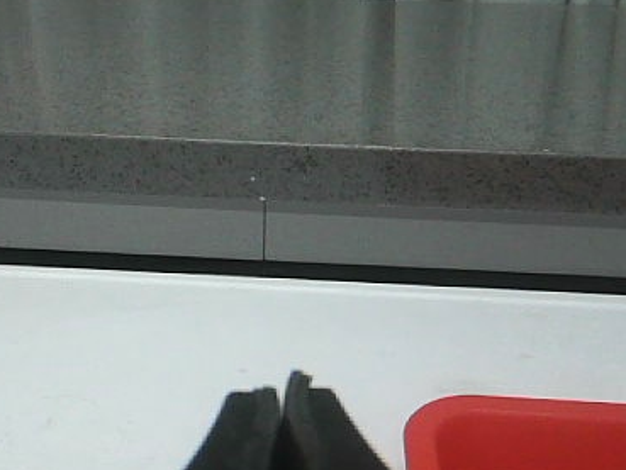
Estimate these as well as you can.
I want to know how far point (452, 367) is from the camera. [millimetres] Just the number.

480

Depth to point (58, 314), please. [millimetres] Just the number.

514

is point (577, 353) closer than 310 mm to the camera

No

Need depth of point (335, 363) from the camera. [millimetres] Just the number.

478

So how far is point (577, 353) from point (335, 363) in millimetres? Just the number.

144

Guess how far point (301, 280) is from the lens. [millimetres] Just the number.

569

